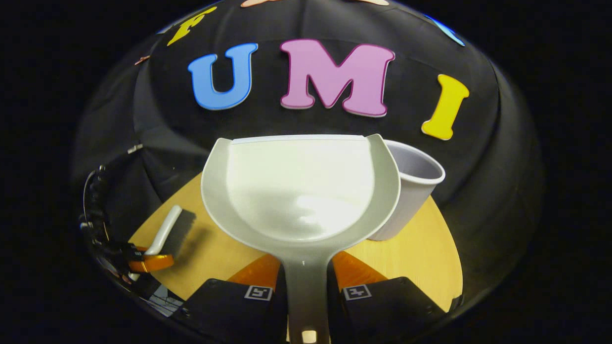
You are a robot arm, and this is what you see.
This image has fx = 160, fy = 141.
Estimate how far from the lens the point at x=396, y=171 is. I need it in m.

0.138

Estimate how far from the lens the desktop at x=423, y=252 is. I need it in m.

0.261

Estimate how far from the lens the dustpan at x=299, y=188 is. I need it in m.

0.158

Estimate how far from the lens the point at x=234, y=127 is. I need it in m.

0.359

Estimate how far from the lens the point at x=312, y=252 is. I need it in m.

0.110

Estimate how far from the lens the point at x=231, y=209 is. I need it in m.

0.140

Can you tell how far the point at x=409, y=116 is from the camera? I need it in m.

0.271

Give me the range from the camera to the point at x=277, y=155. I need it in m.

0.169

